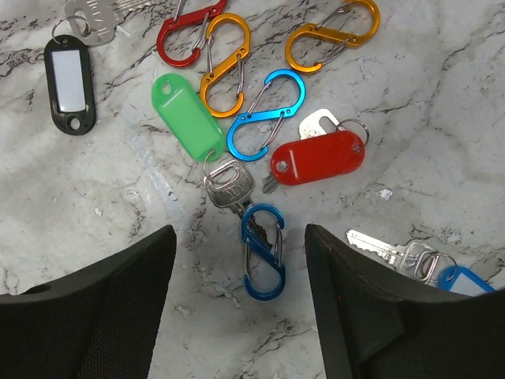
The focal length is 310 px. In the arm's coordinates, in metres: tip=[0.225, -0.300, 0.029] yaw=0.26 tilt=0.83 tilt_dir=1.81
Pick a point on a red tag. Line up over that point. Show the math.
Red tag: pixel (334, 154)
Going straight down, the gripper lands at: (240, 228)
Error right in the image: about 0.048 m
Error up in the image: about 0.038 m
Image right, in the arm's axes = (cos(yaw), sin(yaw)) = (cos(0.26), sin(0.26)) = (0.966, 0.257)
Image up, in the arm's axes = (-sin(yaw), cos(yaw)) = (-0.257, 0.966)
Move = error right * image right + error up * image up = 0.048 * (0.966, 0.257) + 0.038 * (-0.257, 0.966) = (0.037, 0.049) m
New position = tip + move = (0.225, -0.300) + (0.037, 0.049) = (0.262, -0.251) m
Distance to move = sqrt(0.037^2 + 0.049^2) = 0.061 m
Lined up before moving (within 0.02 m)? 0.061 >= 0.02, so no
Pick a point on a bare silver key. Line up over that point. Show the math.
Bare silver key: pixel (104, 15)
Going straight down, the gripper lands at: (240, 228)
Error right in the image: about -0.067 m
Error up in the image: about 0.109 m
Image right, in the arm's axes = (cos(yaw), sin(yaw)) = (cos(0.26), sin(0.26)) = (0.966, 0.257)
Image up, in the arm's axes = (-sin(yaw), cos(yaw)) = (-0.257, 0.966)
Move = error right * image right + error up * image up = -0.067 * (0.966, 0.257) + 0.109 * (-0.257, 0.966) = (-0.093, 0.088) m
New position = tip + move = (0.225, -0.300) + (-0.093, 0.088) = (0.132, -0.212) m
Distance to move = sqrt((-0.093)^2 + 0.088^2) = 0.128 m
Lined up before moving (within 0.02 m)? 0.128 >= 0.02, so no
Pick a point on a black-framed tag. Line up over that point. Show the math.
Black-framed tag: pixel (67, 59)
Going straight down, the gripper lands at: (240, 228)
Error right in the image: about -0.085 m
Error up in the image: about 0.086 m
Image right, in the arm's axes = (cos(yaw), sin(yaw)) = (cos(0.26), sin(0.26)) = (0.966, 0.257)
Image up, in the arm's axes = (-sin(yaw), cos(yaw)) = (-0.257, 0.966)
Move = error right * image right + error up * image up = -0.085 * (0.966, 0.257) + 0.086 * (-0.257, 0.966) = (-0.104, 0.061) m
New position = tip + move = (0.225, -0.300) + (-0.104, 0.061) = (0.121, -0.239) m
Distance to move = sqrt((-0.104)^2 + 0.061^2) = 0.121 m
Lined up before moving (within 0.02 m)? 0.121 >= 0.02, so no
